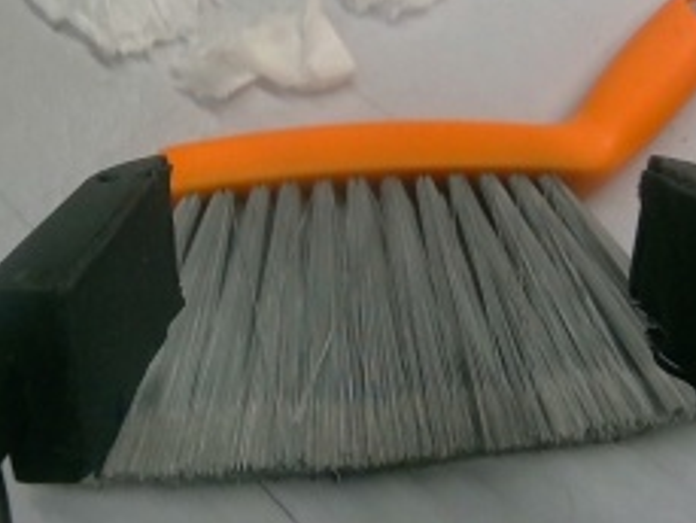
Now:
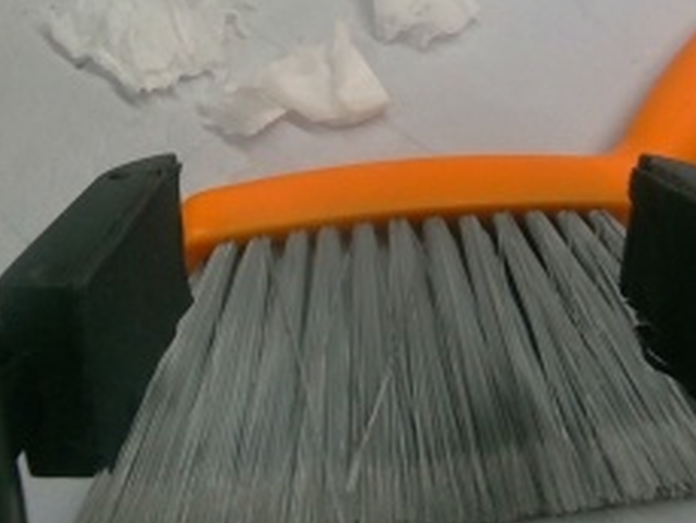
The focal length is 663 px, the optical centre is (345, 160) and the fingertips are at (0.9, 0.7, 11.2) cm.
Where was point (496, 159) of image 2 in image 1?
[455, 124]
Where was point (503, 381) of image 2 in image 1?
[450, 332]
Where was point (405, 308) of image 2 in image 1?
[359, 261]
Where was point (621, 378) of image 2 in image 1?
[560, 330]
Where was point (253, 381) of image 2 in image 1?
[211, 324]
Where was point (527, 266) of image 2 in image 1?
[477, 225]
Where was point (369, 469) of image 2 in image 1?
[317, 406]
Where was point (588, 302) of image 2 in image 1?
[532, 260]
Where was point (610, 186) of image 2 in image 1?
[563, 153]
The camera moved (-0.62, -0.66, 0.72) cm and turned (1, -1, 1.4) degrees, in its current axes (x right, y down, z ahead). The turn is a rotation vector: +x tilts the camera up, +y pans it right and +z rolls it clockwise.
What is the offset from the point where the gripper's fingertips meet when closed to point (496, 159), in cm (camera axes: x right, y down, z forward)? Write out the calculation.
Same point in image 1: (455, 124)
Lens distortion: small
With the camera's turn undone = (455, 124) rotated by (-1, 1, -1.4) degrees = (466, 133)
Parallax in x = 466 - 496 = -30 px
Pixels from centre = 466 - 345 = 121 px
Depth = (focal length * move right - pixels from centre * move ahead) / parallax = (663 * (-0.62) - 121 * 0.72) / (-30) = (-411.06 - 87.12) / (-30) = -498.18 / (-30) = 16.6 cm
Right of the camera = (x - centre x) * depth / focal length = (496 - 345) * 16.6 / 663 = 3.8 cm
Down from the camera = (y - centre y) * depth / focal length = (159 - 160) * 16.6 / 663 = 0.0 cm
Offset = (right, down, depth) - fingertips = (3.8, 0.0, 16.6) - (0.9, 0.7, 11.2) = (2.9, -0.7, 5.4) cm
Between the fingers? no
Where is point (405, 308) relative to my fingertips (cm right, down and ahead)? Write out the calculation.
Same point in image 1: (359, 261)
Lens distortion: small
With the camera's turn undone = (359, 261) rotated by (-1, 1, -1.4) degrees = (373, 272)
Parallax in y = 272 - 308 = -36 px
Pixels from centre = 272 - 160 = 112 px
Depth = (focal length * move down - pixels from centre * move ahead) / parallax = (663 * (-0.66) - 112 * 0.72) / (-36) = (-437.58 - 80.64) / (-36) = -518.22 / (-36) = 14.4 cm
Right of the camera = (x - centre x) * depth / focal length = (405 - 345) * 14.4 / 663 = 1.3 cm
Down from the camera = (y - centre y) * depth / focal length = (308 - 160) * 14.4 / 663 = 3.2 cm
Offset = (right, down, depth) - fingertips = (1.3, 3.2, 14.4) - (0.9, 0.7, 11.2) = (0.4, 2.5, 3.2) cm
Between the fingers? no
